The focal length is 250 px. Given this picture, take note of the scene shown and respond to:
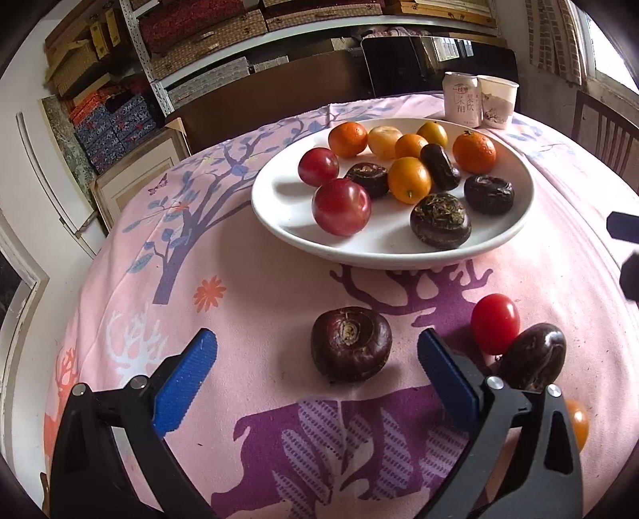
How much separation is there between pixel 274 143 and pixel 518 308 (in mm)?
410

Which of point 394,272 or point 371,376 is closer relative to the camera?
point 371,376

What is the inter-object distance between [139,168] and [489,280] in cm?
132.0

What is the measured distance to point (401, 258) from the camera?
11.4 cm

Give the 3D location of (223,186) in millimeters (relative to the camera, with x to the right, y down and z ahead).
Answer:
(-128, -106, 313)

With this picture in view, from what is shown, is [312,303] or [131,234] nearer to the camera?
[312,303]

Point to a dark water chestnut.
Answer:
(350, 343)

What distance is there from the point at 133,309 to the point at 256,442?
0.184 meters

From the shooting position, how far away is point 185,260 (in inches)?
8.83

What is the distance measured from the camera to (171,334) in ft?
0.546

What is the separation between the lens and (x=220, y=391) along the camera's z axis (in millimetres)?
128

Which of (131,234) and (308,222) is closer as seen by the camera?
(308,222)

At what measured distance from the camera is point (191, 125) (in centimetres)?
89.4

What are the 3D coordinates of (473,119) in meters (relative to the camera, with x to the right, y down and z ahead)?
(0.246, -0.226, 0.278)

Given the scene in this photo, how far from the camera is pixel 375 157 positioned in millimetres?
255

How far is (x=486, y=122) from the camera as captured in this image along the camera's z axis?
0.287m

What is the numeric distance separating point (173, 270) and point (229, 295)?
0.090 m

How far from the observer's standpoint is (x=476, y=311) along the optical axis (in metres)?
0.106
